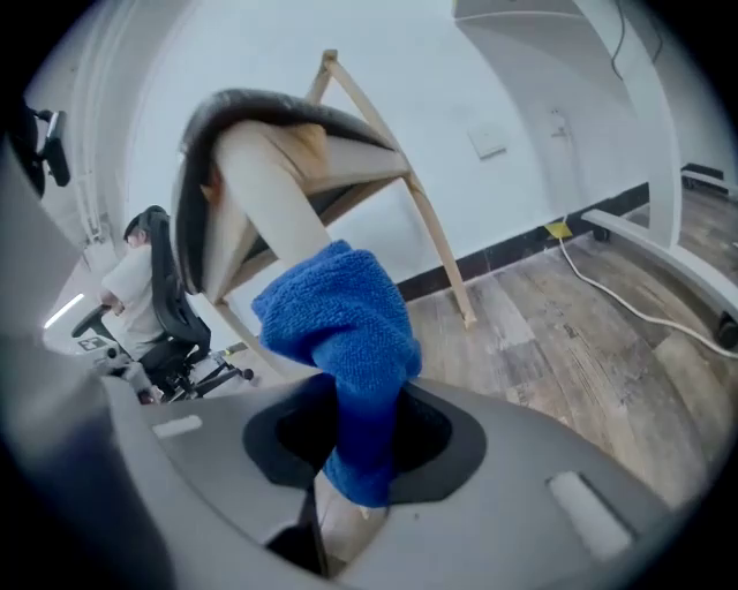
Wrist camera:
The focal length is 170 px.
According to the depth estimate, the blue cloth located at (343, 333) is 73 mm from the camera.
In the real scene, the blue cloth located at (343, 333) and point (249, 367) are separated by 1237 mm, point to point.
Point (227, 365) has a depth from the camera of 943 mm.
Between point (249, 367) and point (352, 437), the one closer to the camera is point (352, 437).
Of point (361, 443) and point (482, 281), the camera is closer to point (361, 443).
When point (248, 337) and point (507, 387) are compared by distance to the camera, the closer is point (507, 387).
